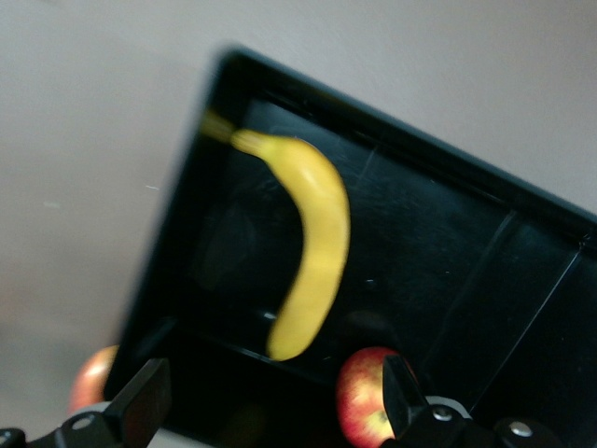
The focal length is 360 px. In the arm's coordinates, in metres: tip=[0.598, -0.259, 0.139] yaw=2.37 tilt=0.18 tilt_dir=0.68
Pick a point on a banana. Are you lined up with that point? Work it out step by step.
Banana: at (313, 252)
Spot straight below the gripper: (293, 252)
Gap right in the image ≈ 0.018 m
Gap up in the image ≈ 0.012 m
Image right, in the arm's axes = (cos(yaw), sin(yaw)) = (cos(2.37), sin(2.37)) = (-0.717, 0.697)
Image up, in the arm's axes = (-sin(yaw), cos(yaw)) = (-0.697, -0.717)
Move = gap right × image right + gap up × image up = 0.018 × (-0.717, 0.697) + 0.012 × (-0.697, -0.717) = (-0.021, 0.004) m
Target = tip + move = (0.598, -0.259) + (-0.021, 0.004) = (0.577, -0.255) m
Length of the move = √((-0.021)² + 0.004²) = 0.021 m
Lined up (within 0.02 m)? 0.021 ≥ 0.02, so no
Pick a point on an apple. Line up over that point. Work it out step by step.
Apple: at (360, 396)
Spot straight below the gripper: (293, 252)
Gap right in the image ≈ 0.053 m
Gap up in the image ≈ -0.100 m
Image right, in the arm's axes = (cos(yaw), sin(yaw)) = (cos(2.37), sin(2.37)) = (-0.717, 0.697)
Image up, in the arm's axes = (-sin(yaw), cos(yaw)) = (-0.697, -0.717)
Move = gap right × image right + gap up × image up = 0.053 × (-0.717, 0.697) + (-0.100) × (-0.697, -0.717) = (0.032, 0.109) m
Target = tip + move = (0.598, -0.259) + (0.032, 0.109) = (0.630, -0.150) m
Length of the move = √(0.032² + 0.109²) = 0.114 m
Lined up before moving (within 0.02 m)? 0.114 ≥ 0.02, so no
